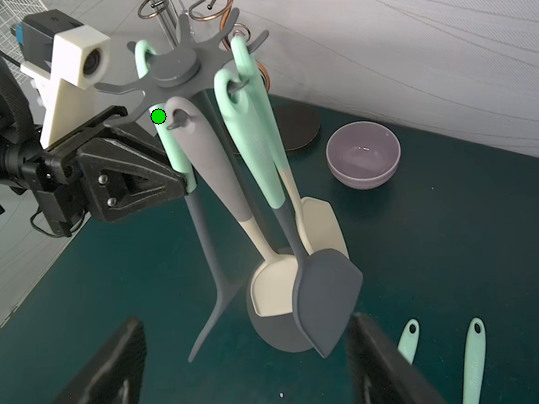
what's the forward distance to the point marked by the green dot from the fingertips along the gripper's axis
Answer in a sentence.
I'd say 12.7 centimetres.

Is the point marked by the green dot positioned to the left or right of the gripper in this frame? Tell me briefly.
Easy: left.

